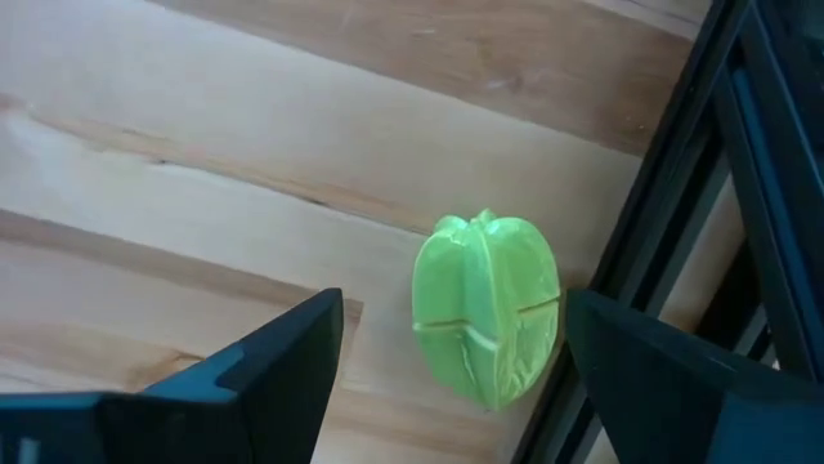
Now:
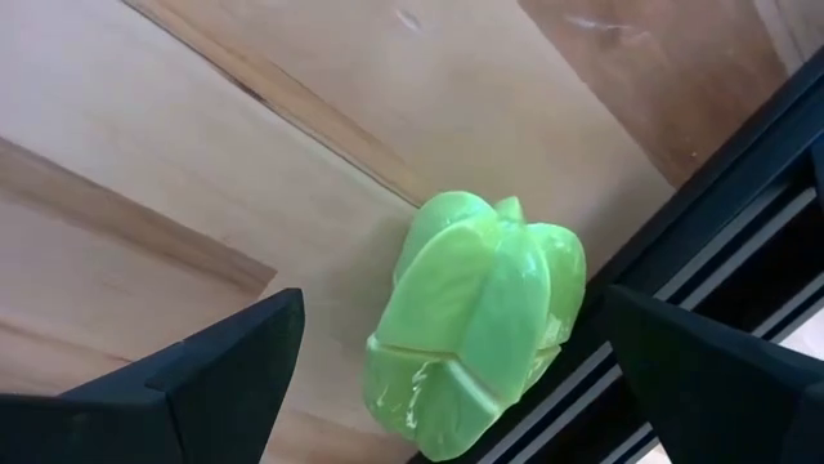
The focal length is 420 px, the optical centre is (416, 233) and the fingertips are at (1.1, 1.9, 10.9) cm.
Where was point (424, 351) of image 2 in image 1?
[446, 322]
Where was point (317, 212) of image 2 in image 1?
[374, 258]
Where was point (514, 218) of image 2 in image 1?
[483, 221]
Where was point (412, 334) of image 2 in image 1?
[434, 313]
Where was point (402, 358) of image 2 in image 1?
[439, 330]
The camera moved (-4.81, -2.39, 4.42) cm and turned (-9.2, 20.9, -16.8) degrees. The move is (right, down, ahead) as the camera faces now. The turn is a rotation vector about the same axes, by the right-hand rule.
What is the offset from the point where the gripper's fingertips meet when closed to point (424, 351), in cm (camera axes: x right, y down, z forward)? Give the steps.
Same point in image 1: (446, 322)
Lens distortion: small
Corrected for the turn = (446, 322) rotated by (9.2, -20.9, 16.8) degrees = (274, 238)
Disparity in x = 274 − 424 = -150 px
Pixels from centre = 274 − 416 = -142 px
Depth = (focal length × move right − pixels from centre × move ahead) / disparity = (420 × (-4.81) − (-142) × 4.42) / (-150) = (-2020.2 − (-627.64)) / (-150) = -1392.56 / (-150) = 9.3 cm
Right of the camera = (x − centre x) × depth / focal length = (424 − 416) × 9.3 / 420 = 0.2 cm
Down from the camera = (y − centre y) × depth / focal length = (351 − 233) × 9.3 / 420 = 2.6 cm
Offset = (right, down, depth) − fingertips = (0.2, 2.6, 9.3) − (1.1, 1.9, 10.9) = (-0.9, 0.7, -1.6) cm
Between the fingers? yes
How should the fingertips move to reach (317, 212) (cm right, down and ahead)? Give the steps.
Same point in image 1: (374, 258)
Lens distortion: small
Corrected for the turn = (374, 258) rotated by (9.2, -20.9, 16.8) degrees = (211, 150)
Disparity in x = 211 − 317 = -106 px
Pixels from centre = 211 − 416 = -205 px
Depth = (focal length × move right − pixels from centre × move ahead) / disparity = (420 × (-4.81) − (-205) × 4.42) / (-106) = (-2020.2 − (-906.1)) / (-106) = -1114.1 / (-106) = 10.5 cm
Right of the camera = (x − centre x) × depth / focal length = (317 − 416) × 10.5 / 420 = -2.5 cm
Down from the camera = (y − centre y) × depth / focal length = (212 − 233) × 10.5 / 420 = -0.5 cm
Offset = (right, down, depth) − fingertips = (-2.5, -0.5, 10.5) − (1.1, 1.9, 10.9) = (-3.6, -2.4, -0.4) cm
Between the fingers? no
